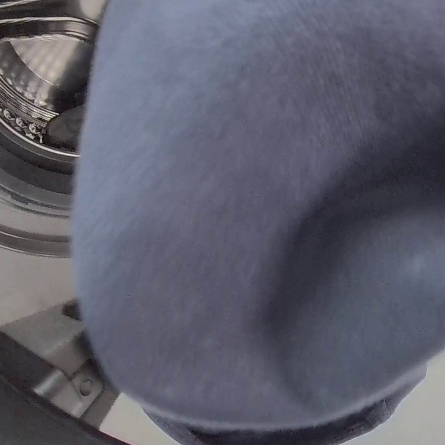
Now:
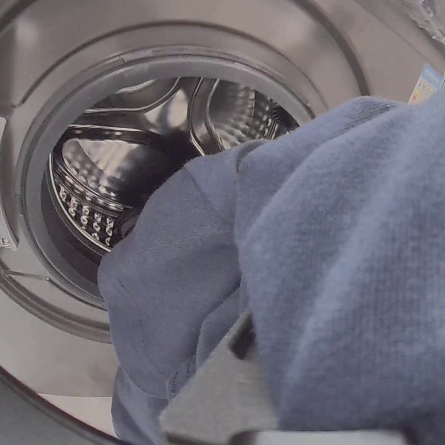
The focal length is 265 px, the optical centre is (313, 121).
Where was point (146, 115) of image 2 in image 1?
[81, 2]
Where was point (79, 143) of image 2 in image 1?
[12, 45]
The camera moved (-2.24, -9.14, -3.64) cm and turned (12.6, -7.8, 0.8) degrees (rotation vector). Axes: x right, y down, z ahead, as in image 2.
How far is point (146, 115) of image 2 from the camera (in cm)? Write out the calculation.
Same point in image 1: (81, 2)
Lens distortion: too large to triangulate
Depth by eye ≈ 43.2 cm
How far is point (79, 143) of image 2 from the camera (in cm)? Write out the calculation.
Same point in image 1: (12, 45)
Lens distortion: too large to triangulate
Depth by eye ≈ 38.1 cm
